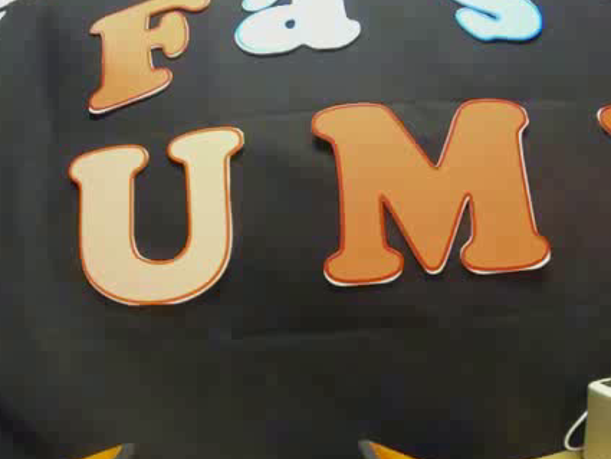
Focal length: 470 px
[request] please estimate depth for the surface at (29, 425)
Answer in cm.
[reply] 62.7 centimetres
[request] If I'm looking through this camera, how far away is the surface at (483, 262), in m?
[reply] 0.656 metres
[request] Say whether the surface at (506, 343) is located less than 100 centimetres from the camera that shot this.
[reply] Yes
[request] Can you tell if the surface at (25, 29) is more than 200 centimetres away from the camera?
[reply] No
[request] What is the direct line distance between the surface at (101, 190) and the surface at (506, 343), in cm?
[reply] 71.3 centimetres
